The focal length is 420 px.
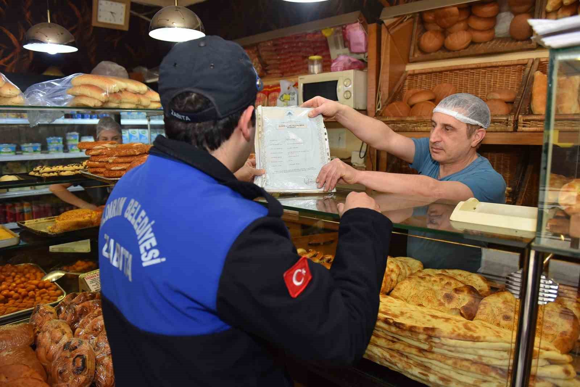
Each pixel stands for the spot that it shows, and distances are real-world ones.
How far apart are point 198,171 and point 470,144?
1.78 metres

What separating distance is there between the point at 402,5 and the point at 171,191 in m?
2.68

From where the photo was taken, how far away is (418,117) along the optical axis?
2.92 meters

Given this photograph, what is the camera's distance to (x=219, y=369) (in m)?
0.83

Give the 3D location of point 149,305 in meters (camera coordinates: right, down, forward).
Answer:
(-0.28, 0.22, 0.83)

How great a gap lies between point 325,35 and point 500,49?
164 centimetres

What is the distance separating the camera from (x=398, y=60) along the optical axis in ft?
11.1

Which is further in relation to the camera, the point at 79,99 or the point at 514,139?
the point at 514,139

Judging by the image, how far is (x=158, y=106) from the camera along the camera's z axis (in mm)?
2316

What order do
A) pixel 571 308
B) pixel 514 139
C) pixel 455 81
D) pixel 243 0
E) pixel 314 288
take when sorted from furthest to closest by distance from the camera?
1. pixel 243 0
2. pixel 455 81
3. pixel 514 139
4. pixel 571 308
5. pixel 314 288

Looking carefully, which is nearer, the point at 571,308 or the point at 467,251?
the point at 571,308

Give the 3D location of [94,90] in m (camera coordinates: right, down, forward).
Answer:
(-0.96, -0.51, 2.05)

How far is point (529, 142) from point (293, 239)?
173 cm

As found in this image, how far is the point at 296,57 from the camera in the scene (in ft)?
14.3

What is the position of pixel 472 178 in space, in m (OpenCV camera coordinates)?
(0.88, -0.07, 2.00)

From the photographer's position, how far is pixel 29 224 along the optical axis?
2.40 metres

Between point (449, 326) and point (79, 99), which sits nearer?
point (449, 326)

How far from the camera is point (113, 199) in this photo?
0.97 metres

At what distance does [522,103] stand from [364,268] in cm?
230

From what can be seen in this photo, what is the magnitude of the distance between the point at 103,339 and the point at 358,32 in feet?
10.2

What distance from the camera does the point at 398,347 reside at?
1.19 m

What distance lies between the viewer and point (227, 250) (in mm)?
740

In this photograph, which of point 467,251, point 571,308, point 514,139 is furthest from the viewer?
point 514,139
